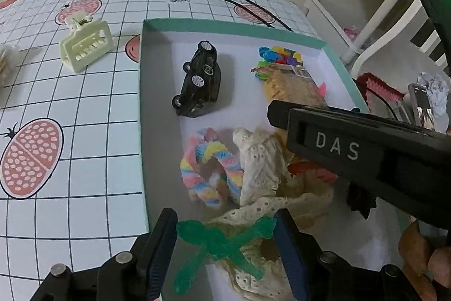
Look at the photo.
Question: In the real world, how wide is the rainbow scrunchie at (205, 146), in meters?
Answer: 0.04 meters.

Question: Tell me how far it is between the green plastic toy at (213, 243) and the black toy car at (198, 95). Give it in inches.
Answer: 4 inches.

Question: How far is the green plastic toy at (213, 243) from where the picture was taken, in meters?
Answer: 0.12 meters.

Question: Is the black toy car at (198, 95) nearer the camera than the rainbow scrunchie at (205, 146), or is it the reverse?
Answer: The rainbow scrunchie.

